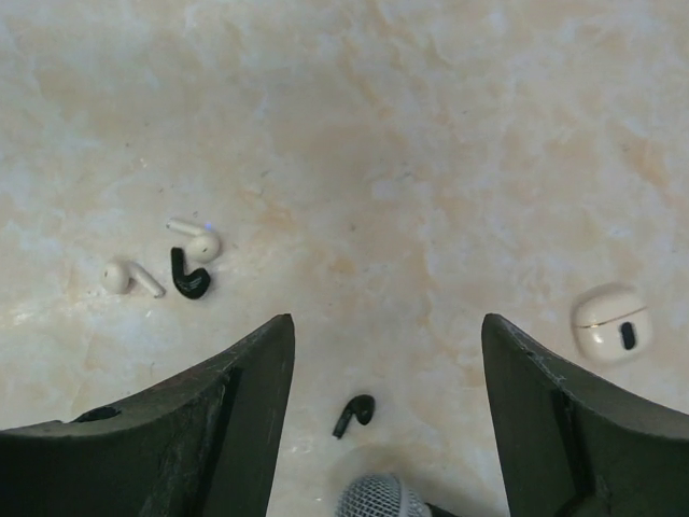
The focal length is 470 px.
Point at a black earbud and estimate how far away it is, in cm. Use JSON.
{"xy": [193, 282], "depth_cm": 25.4}
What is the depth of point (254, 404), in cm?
10.5
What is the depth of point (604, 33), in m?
0.352
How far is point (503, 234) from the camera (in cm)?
31.6
